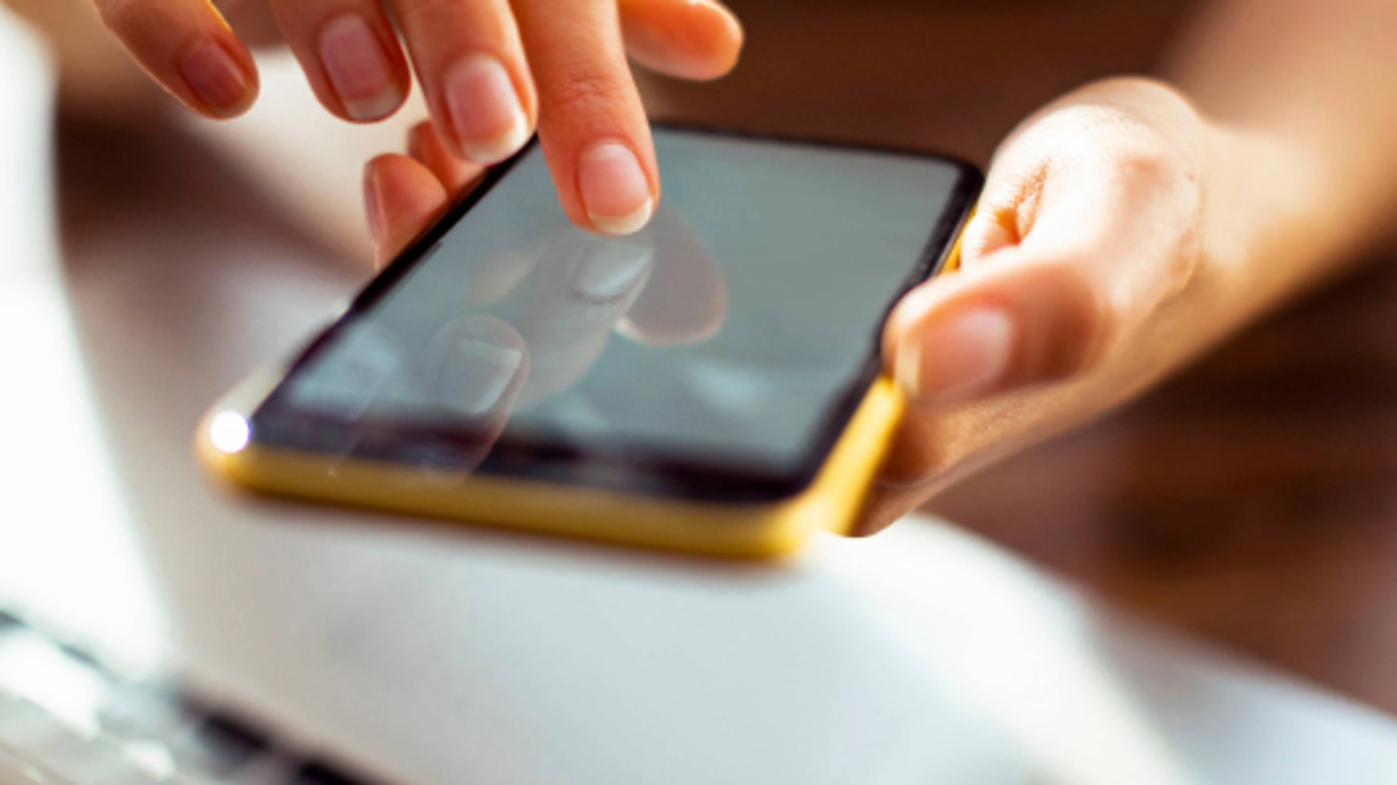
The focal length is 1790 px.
Pixel <744, 541> is at a depth of 7.1 in.
The distance from the camera to the smartphone at pixel <620, 351> is 8.2 in.
The segment joining the yellow phone case at pixel <554, 496> and the smartphone at pixel <620, 351> has a length of 1.2 in.
Seen from the camera, the yellow phone case at pixel <554, 496> lies at a depth of 7.2 in.
In this image, the depth of pixel <681, 449> is roughly 7.5 in.
